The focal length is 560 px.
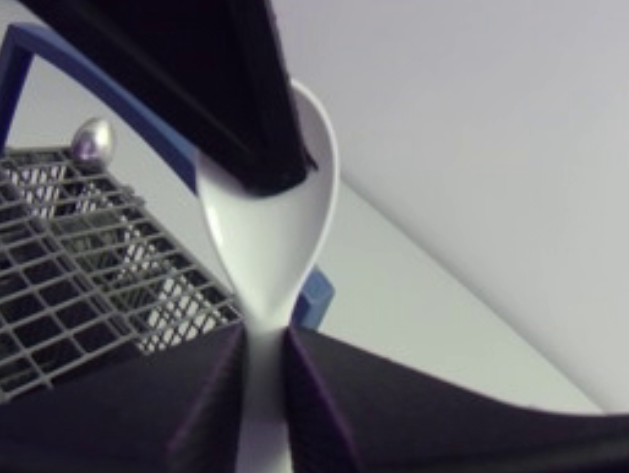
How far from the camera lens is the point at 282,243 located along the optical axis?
0.11 m

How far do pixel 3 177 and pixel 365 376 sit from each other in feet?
0.90

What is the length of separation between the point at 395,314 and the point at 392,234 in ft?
0.62

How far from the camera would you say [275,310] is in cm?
10.5

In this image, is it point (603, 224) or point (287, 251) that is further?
point (603, 224)

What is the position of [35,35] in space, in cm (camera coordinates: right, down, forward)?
(-13.3, -9.5, 23.0)

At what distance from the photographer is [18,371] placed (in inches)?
7.98

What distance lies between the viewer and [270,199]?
4.16 inches

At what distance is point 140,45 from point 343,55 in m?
0.76

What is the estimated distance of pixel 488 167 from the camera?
0.71 metres

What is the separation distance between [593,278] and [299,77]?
530 millimetres

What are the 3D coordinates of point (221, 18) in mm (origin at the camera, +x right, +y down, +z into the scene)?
(-15, -35, 83)

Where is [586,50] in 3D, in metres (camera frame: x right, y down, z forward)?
(0.339, -0.220, 0.601)

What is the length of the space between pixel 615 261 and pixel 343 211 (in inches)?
14.35

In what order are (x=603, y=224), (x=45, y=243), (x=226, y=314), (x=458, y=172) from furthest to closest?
(x=458, y=172) → (x=603, y=224) → (x=226, y=314) → (x=45, y=243)

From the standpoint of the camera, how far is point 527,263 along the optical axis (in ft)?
2.28

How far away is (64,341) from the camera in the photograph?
226 mm

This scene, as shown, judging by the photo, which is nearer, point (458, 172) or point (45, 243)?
point (45, 243)

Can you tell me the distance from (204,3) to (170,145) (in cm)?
12.1

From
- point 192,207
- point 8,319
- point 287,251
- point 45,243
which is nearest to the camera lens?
point 287,251

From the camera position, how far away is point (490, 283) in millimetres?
730

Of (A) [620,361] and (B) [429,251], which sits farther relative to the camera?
(B) [429,251]

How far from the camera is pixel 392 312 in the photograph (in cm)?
60.0
